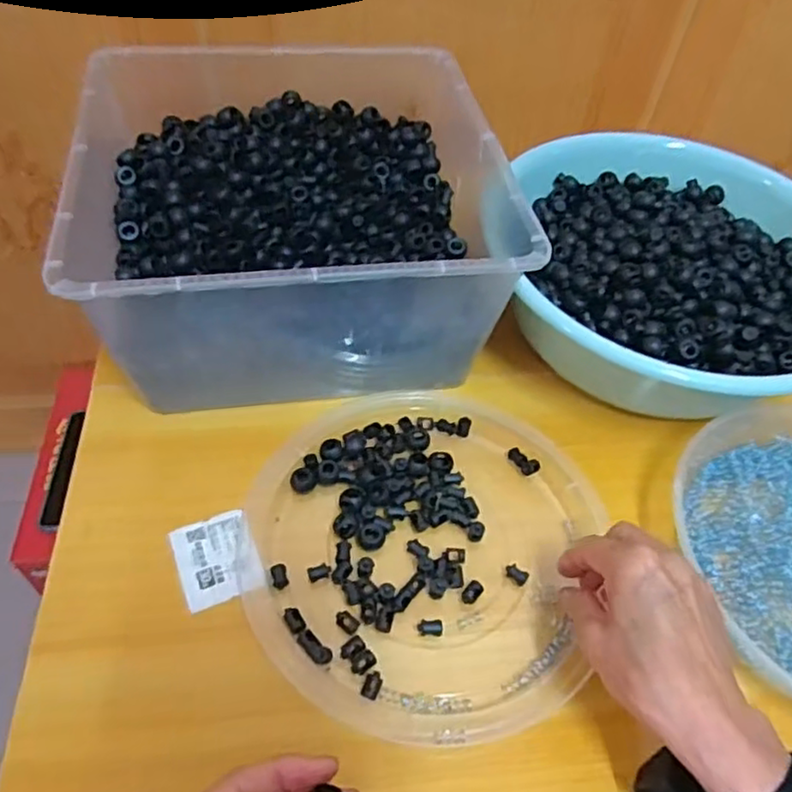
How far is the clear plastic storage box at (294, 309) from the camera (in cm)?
53.5
